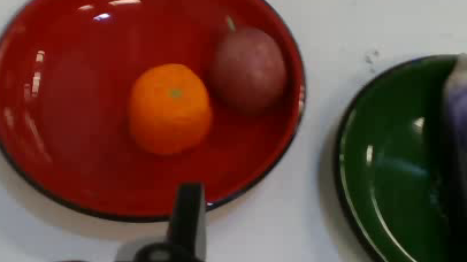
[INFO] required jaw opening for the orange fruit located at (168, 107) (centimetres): 6.2
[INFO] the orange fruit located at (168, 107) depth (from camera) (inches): 19.8
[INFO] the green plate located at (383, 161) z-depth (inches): 21.6
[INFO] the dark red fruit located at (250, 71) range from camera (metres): 0.528
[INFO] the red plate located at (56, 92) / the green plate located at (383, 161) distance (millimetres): 266
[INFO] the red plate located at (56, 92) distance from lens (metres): 0.561
